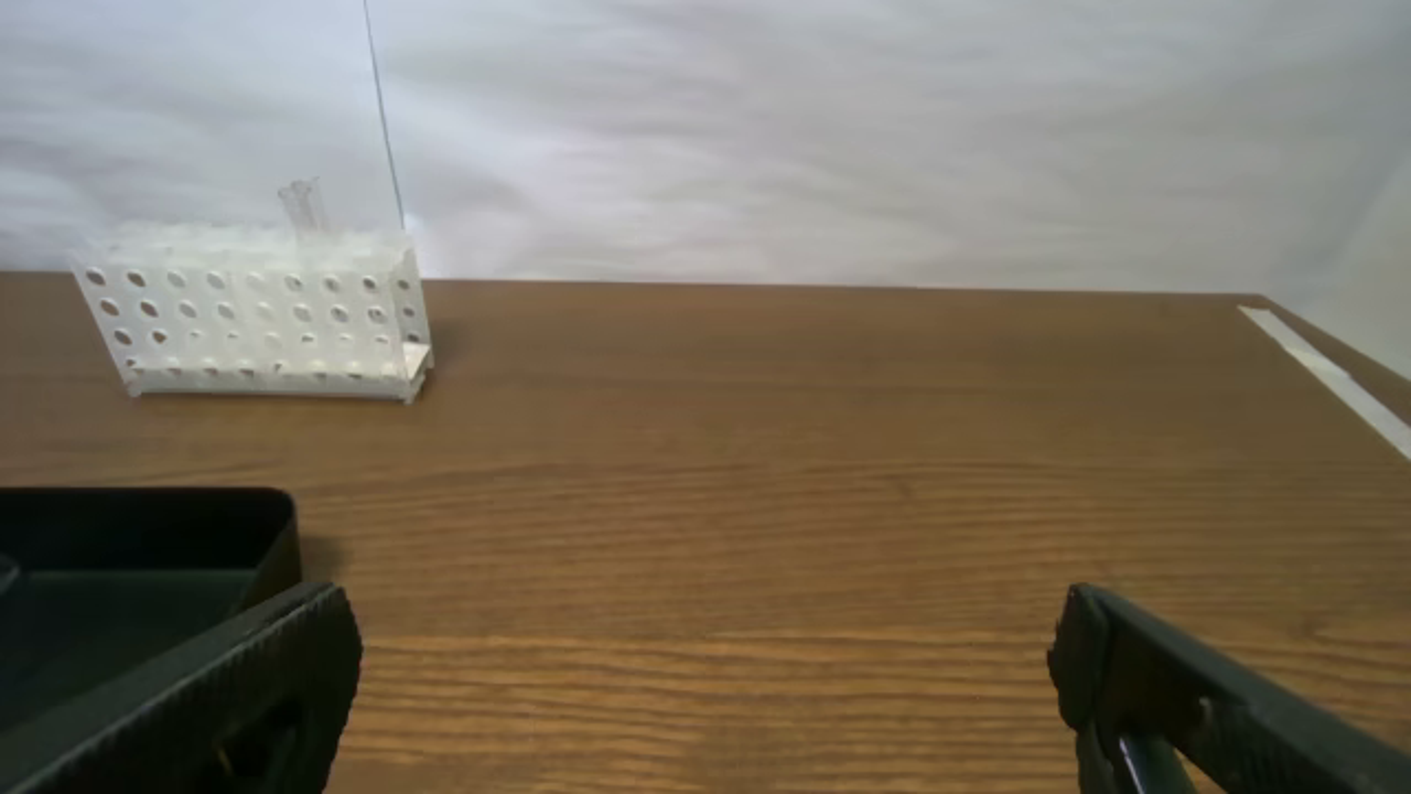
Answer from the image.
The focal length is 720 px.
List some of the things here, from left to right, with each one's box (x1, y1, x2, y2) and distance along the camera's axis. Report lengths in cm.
black plastic bin: [0, 490, 300, 732]; 31.9 cm
white test tube rack: [73, 225, 434, 404]; 42.7 cm

